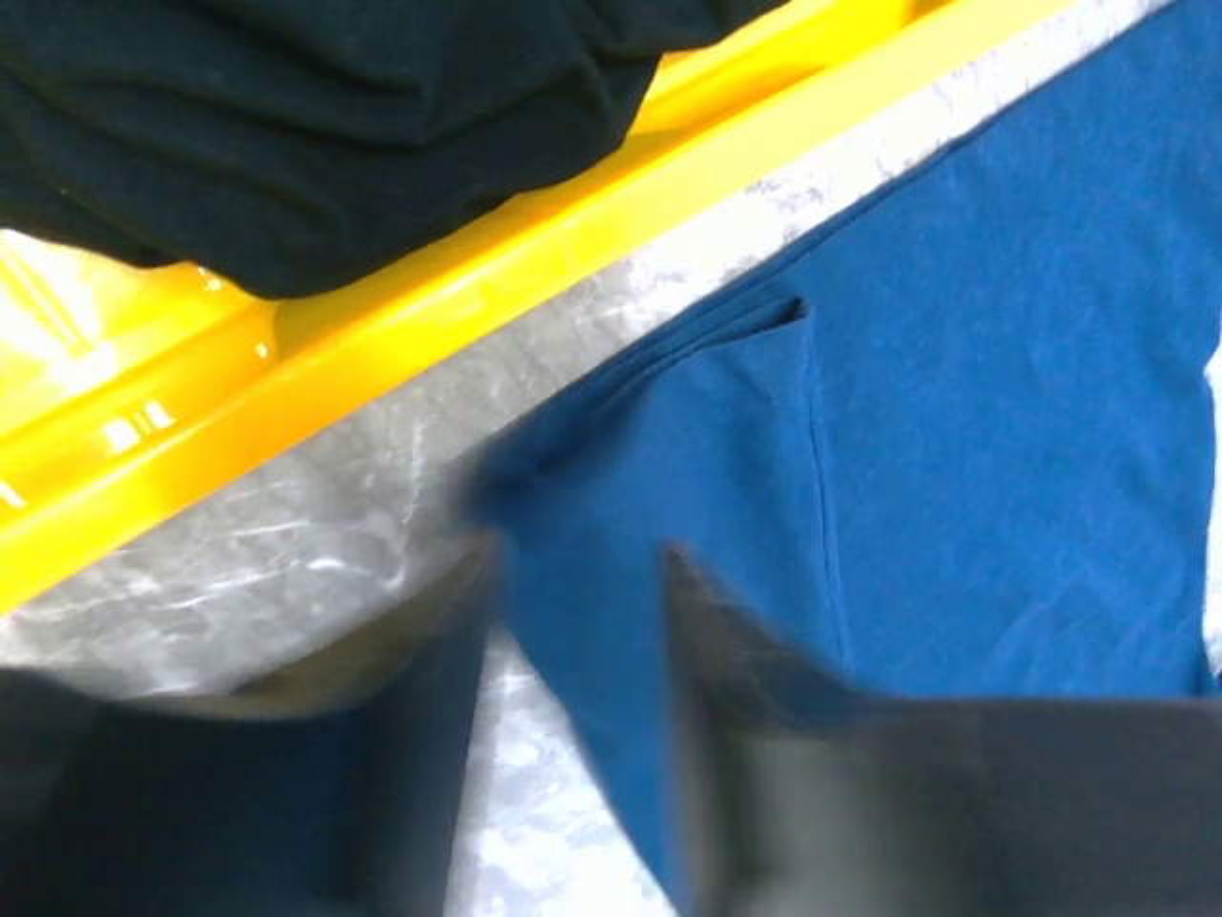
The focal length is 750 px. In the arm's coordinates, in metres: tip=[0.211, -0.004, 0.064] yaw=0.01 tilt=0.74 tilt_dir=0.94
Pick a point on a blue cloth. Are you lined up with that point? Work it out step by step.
Blue cloth: pixel (927, 438)
Spot straight below the gripper: (484, 472)
Gap right in the image: about 0.158 m
Gap up in the image: about -0.009 m (measured in the arm's xy plane; from this camera angle, the point appears above the landing spot)
Image right, in the arm's axes = (cos(yaw), sin(yaw)) = (cos(0.01), sin(0.01)) = (1.000, 0.010)
Image up, in the arm's axes = (-sin(yaw), cos(yaw)) = (-0.010, 1.000)
Move = gap right * image right + gap up * image up = 0.158 * (1.000, 0.010) + (-0.009) * (-0.010, 1.000) = (0.158, -0.007) m
Goal = tip + move = (0.211, -0.004) + (0.158, -0.007) = (0.369, -0.011) m
Distance to move = sqrt(0.158^2 + (-0.007)^2) = 0.158 m
Lined up (within 0.02 m)? 0.158 >= 0.02, so no
